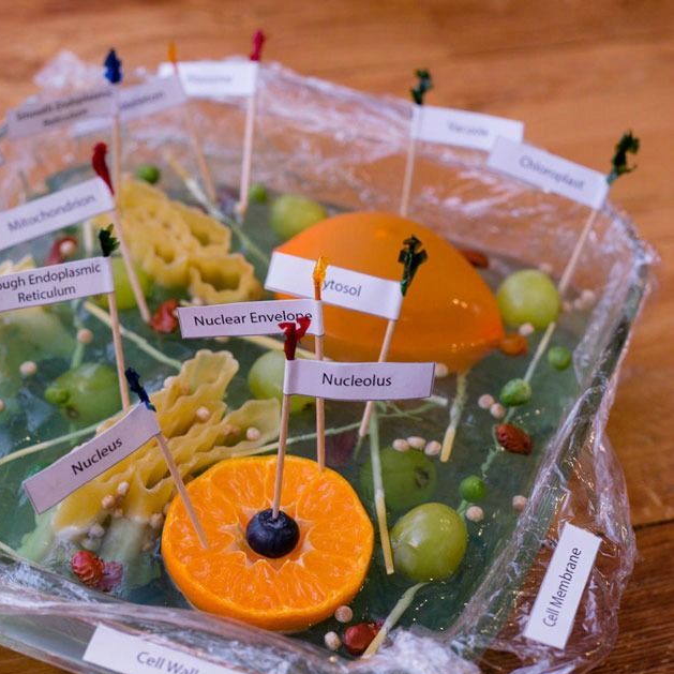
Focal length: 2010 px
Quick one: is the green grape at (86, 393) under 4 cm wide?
Yes.
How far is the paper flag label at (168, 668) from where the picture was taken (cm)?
50.9 cm.
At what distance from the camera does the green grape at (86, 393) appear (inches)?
23.5 in.
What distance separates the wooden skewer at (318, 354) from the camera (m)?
0.561 m.
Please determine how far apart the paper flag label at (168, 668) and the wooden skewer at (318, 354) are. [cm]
10.0 cm.
